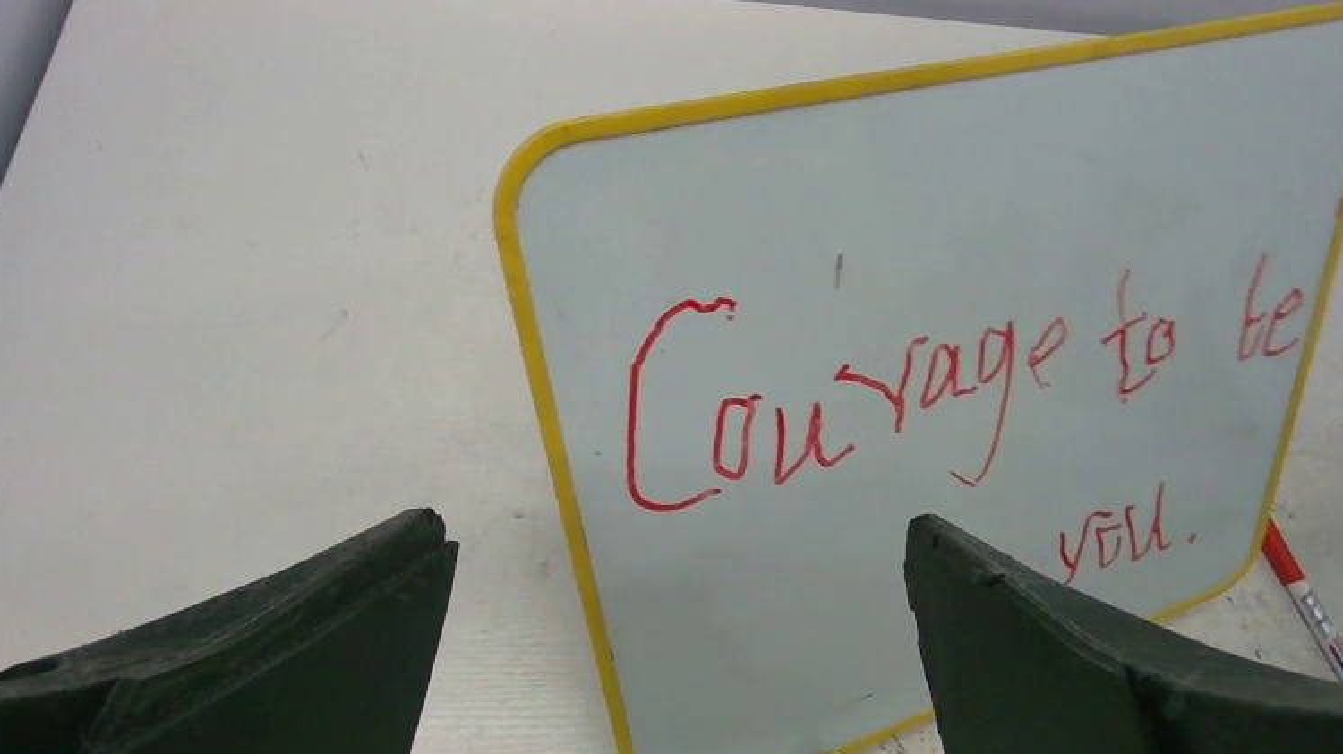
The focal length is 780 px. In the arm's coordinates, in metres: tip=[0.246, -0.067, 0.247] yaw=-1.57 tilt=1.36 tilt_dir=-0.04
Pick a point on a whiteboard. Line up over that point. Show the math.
Whiteboard: at (948, 197)
Going straight down, the gripper lands at: (621, 666)
Error right in the image: about 0.091 m
Error up in the image: about 0.131 m
Image right, in the arm's axes = (cos(yaw), sin(yaw)) = (cos(-1.57), sin(-1.57)) = (0.001, -1.000)
Image up, in the arm's axes = (-sin(yaw), cos(yaw)) = (1.000, 0.001)
Move = error right * image right + error up * image up = 0.091 * (0.001, -1.000) + 0.131 * (1.000, 0.001) = (0.131, -0.091) m
New position = tip + move = (0.246, -0.067) + (0.131, -0.091) = (0.377, -0.158) m
Distance to move = sqrt(0.131^2 + (-0.091)^2) = 0.160 m
Lined up before moving (within 0.02 m)? 0.160 >= 0.02, so no
